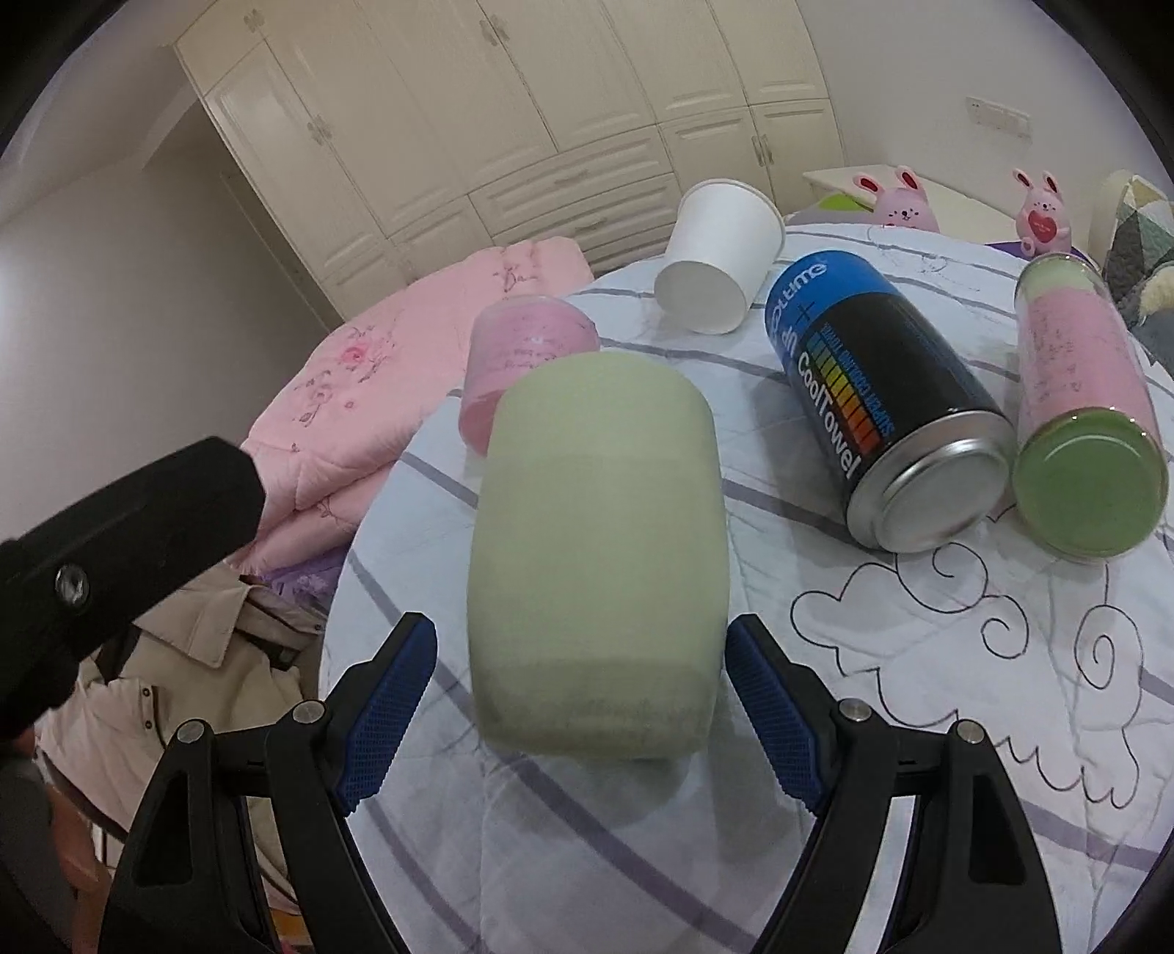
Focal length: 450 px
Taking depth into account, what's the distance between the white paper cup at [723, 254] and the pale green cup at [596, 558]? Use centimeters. About 18.9 centimeters, straight-line.
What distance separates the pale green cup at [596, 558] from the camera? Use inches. Its depth is about 3.8 inches.
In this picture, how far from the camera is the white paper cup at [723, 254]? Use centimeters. It's roughly 20.1 centimeters from the lens.
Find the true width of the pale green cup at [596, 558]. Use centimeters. Probably around 6.5 centimeters.
